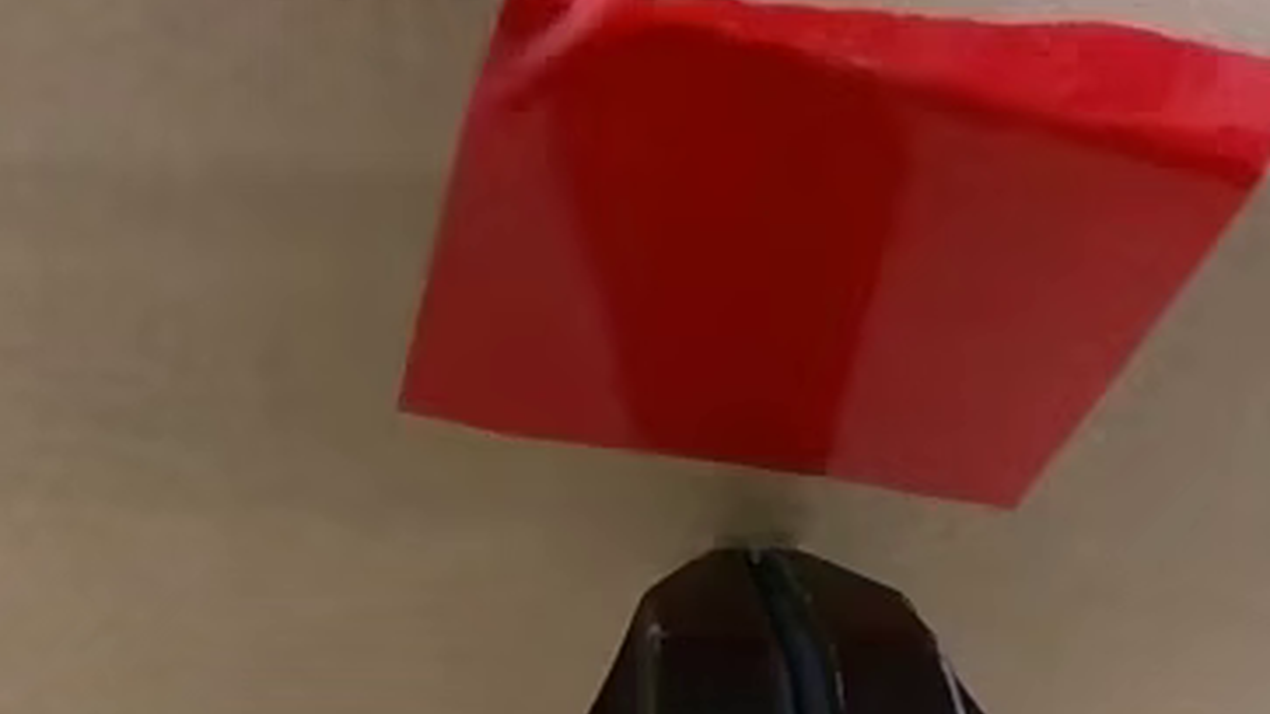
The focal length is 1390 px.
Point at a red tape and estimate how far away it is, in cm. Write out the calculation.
Location: (851, 243)
Edge pixels: (453, 177), (1184, 284)
Span in pixels = √((1184 − 453)² + (284 − 177)²) = 739 px
True span ≈ 4.0 cm
Depth = focal length × true span / span in pixels = 1390 × 4.0 / 739 = 7.5 cm
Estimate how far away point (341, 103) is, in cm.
6.7
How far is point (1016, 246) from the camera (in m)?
0.073
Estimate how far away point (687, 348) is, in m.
0.078
